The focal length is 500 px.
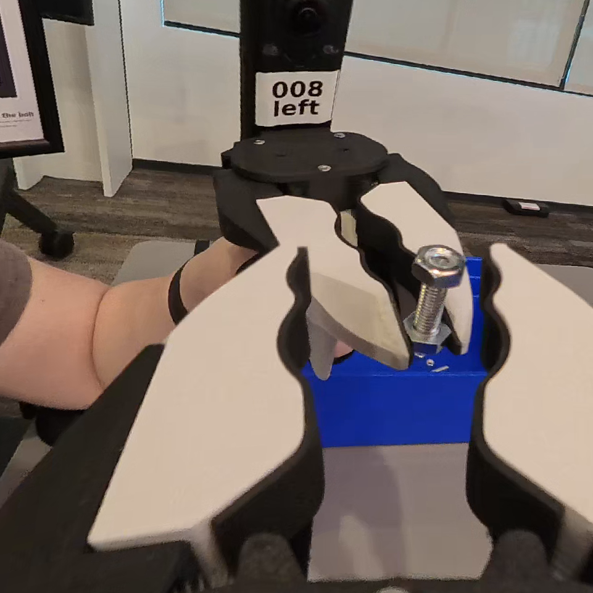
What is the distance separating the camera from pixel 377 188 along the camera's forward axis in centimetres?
20.9

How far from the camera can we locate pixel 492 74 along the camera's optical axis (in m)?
2.715

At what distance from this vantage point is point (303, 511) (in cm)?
7.9

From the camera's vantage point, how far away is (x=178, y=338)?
10.1cm

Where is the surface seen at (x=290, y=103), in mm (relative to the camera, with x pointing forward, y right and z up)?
(238, 0, 92)

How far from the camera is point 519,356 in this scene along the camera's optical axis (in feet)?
0.273

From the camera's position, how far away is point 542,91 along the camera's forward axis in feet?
8.825

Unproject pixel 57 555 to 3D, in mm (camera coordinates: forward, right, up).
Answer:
(69, -27, -31)

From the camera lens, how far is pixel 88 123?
2607 mm

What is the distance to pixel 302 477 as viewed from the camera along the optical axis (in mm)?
75

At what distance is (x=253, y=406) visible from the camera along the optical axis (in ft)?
0.274
